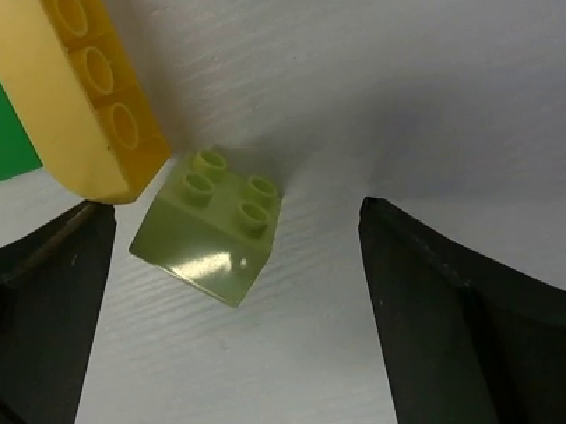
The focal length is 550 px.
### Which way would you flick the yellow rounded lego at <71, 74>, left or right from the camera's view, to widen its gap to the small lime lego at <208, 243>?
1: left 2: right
1

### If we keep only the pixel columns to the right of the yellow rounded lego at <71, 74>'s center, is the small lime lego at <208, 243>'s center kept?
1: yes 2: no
1

